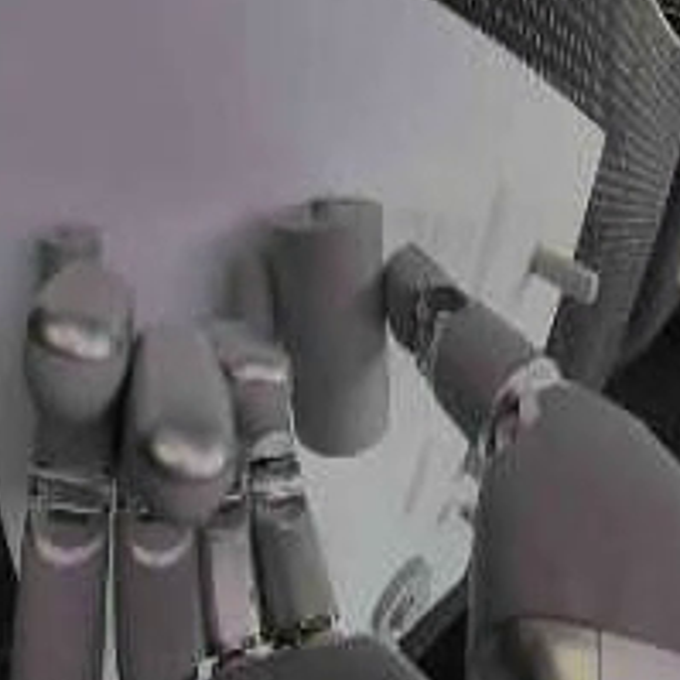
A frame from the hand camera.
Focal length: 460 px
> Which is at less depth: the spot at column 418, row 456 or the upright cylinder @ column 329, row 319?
upright cylinder @ column 329, row 319
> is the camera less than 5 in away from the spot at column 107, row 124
Yes.
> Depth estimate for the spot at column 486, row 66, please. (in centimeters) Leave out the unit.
18.7
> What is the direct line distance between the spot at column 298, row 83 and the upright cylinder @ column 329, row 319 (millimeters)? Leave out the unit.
58
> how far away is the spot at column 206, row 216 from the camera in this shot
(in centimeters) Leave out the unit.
12.7
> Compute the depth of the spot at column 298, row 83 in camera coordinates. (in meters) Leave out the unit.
0.131
